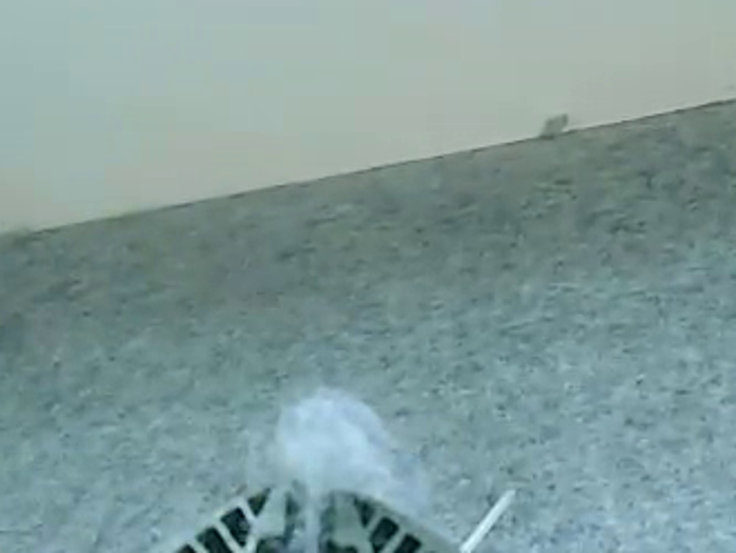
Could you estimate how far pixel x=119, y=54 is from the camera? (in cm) Roughly 45.3 cm.
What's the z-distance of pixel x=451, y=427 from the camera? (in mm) Estimated at 310 mm.
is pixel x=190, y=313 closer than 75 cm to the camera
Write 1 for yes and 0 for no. 1
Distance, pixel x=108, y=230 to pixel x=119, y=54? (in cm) I get 8.5 cm.
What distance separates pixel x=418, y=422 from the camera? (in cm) Close to 31.6 cm.
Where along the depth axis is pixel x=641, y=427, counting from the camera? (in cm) Its depth is about 28.9 cm.
